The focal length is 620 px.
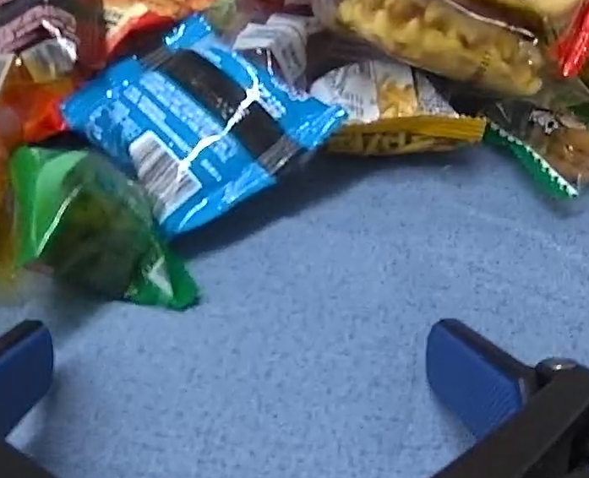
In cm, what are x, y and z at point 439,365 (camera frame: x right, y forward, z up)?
(3.3, 14.1, -2.9)

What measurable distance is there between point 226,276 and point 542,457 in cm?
13.6

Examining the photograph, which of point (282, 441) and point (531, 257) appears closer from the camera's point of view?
point (282, 441)

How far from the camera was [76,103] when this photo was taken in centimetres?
23.5

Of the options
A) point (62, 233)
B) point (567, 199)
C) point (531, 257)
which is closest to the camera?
point (62, 233)

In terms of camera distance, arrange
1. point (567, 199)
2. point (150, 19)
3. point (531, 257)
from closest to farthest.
1. point (531, 257)
2. point (567, 199)
3. point (150, 19)

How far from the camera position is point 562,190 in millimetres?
209

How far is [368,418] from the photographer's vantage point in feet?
0.507

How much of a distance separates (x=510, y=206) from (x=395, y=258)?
2.07 inches

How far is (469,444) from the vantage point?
5.79 inches

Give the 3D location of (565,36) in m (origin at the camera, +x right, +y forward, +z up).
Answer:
(0.096, 0.198, 0.068)

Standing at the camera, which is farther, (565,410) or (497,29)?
(497,29)

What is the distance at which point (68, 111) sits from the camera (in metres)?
0.234

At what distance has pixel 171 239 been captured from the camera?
0.676ft

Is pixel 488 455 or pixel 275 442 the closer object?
pixel 488 455

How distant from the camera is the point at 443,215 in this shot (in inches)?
8.50

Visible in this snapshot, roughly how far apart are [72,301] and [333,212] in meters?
0.092

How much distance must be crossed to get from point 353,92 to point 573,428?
17.9cm

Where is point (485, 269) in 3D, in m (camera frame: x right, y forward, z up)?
(0.061, 0.194, -0.010)

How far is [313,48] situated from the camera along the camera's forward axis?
0.857ft

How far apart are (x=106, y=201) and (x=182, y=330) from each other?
44 mm

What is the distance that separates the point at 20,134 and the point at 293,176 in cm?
10.4

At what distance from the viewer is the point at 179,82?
225mm
